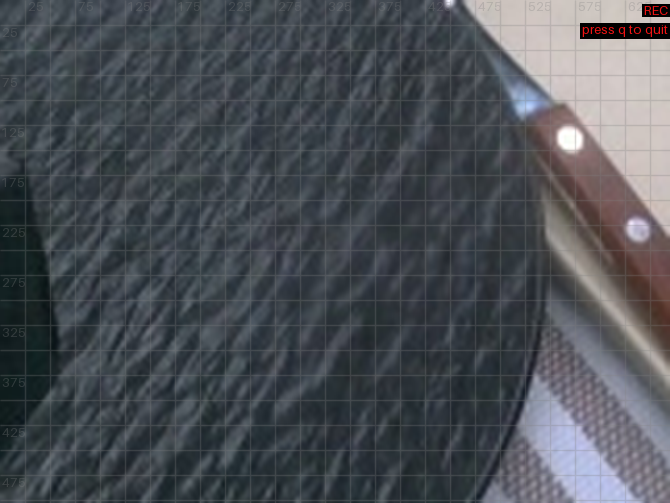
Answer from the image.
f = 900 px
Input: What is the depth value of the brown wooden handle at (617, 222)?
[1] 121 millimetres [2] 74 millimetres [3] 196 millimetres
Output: 3
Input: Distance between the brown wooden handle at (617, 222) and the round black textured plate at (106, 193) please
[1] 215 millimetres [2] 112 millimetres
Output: 2
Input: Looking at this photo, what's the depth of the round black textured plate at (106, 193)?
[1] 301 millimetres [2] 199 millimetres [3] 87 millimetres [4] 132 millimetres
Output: 2
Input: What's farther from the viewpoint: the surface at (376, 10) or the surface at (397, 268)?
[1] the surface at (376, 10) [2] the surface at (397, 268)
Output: 1
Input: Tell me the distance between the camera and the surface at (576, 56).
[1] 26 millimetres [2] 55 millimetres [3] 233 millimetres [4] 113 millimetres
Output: 3
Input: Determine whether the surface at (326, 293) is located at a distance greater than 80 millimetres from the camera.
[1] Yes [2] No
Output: 1
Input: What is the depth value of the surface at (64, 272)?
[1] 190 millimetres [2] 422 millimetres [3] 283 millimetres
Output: 1
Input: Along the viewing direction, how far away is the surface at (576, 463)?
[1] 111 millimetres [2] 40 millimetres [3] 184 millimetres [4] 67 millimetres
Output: 3
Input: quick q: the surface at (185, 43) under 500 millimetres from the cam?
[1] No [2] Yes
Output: 2
